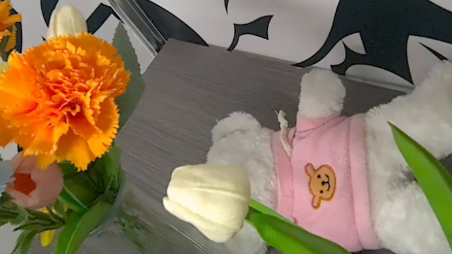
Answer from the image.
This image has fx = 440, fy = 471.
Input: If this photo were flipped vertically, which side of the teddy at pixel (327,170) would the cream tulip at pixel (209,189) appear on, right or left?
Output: left
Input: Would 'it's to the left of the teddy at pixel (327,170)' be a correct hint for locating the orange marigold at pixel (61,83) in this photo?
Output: yes
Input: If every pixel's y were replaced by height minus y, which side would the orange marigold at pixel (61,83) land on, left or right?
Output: left
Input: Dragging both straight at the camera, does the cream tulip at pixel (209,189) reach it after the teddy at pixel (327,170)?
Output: no
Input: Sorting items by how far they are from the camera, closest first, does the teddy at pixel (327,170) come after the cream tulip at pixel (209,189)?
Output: yes
